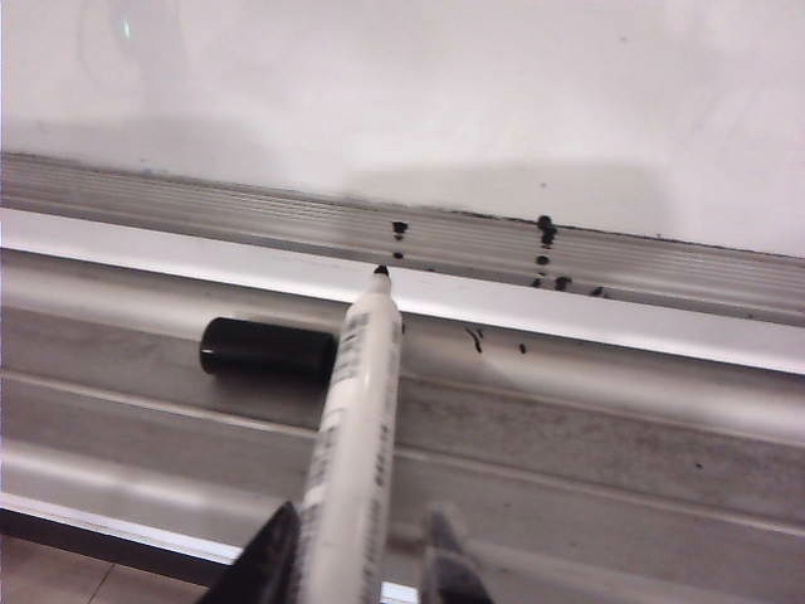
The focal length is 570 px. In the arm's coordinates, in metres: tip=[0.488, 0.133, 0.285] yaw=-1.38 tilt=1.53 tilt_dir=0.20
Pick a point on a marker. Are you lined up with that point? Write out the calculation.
Marker: at (355, 434)
Spot straight below the gripper: (356, 522)
Offset right in the picture ≈ 0.001 m
Offset up in the picture ≈ 0.008 m
Picture right, in the arm's axes = (cos(yaw), sin(yaw)) = (cos(-1.38), sin(-1.38)) = (0.190, -0.982)
Picture up, in the arm's axes = (-sin(yaw), cos(yaw)) = (0.982, 0.190)
Move = offset right × picture right + offset up × picture up = 0.001 × (0.190, -0.982) + 0.008 × (0.982, 0.190) = (0.008, 0.001) m
New position = tip + move = (0.488, 0.133) + (0.008, 0.001) = (0.496, 0.134) m
Distance to move = √(0.008² + 0.001²) = 0.008 m
Lined up (within 0.02 m)? 0.008 < 0.02, so yes
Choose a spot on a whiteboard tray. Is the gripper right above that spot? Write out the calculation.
Whiteboard tray: at (604, 417)
Spot straight below the gripper: (356, 522)
Offset right in the picture ≈ 0.054 m
Offset up in the picture ≈ 0.042 m
Picture right, in the arm's axes = (cos(yaw), sin(yaw)) = (cos(-1.38), sin(-1.38)) = (0.190, -0.982)
Picture up, in the arm's axes = (-sin(yaw), cos(yaw)) = (0.982, 0.190)
Move = offset right × picture right + offset up × picture up = 0.054 × (0.190, -0.982) + 0.042 × (0.982, 0.190) = (0.052, -0.045) m
New position = tip + move = (0.488, 0.133) + (0.052, -0.045) = (0.540, 0.088) m
Distance to move = √(0.052² + (-0.045)²) = 0.069 m
Lined up (within 0.02 m)? 0.069 ≥ 0.02, so no
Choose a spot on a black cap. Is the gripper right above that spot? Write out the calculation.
Black cap: at (267, 346)
Spot straight below the gripper: (356, 522)
Offset right in the picture ≈ -0.029 m
Offset up in the picture ≈ 0.056 m
Picture right, in the arm's axes = (cos(yaw), sin(yaw)) = (cos(-1.38), sin(-1.38)) = (0.190, -0.982)
Picture up, in the arm's axes = (-sin(yaw), cos(yaw)) = (0.982, 0.190)
Move = offset right × picture right + offset up × picture up = -0.029 × (0.190, -0.982) + 0.056 × (0.982, 0.190) = (0.049, 0.039) m
New position = tip + move = (0.488, 0.133) + (0.049, 0.039) = (0.537, 0.172) m
Distance to move = √(0.049² + 0.039²) = 0.063 m
Lined up (within 0.02 m)? 0.063 ≥ 0.02, so no
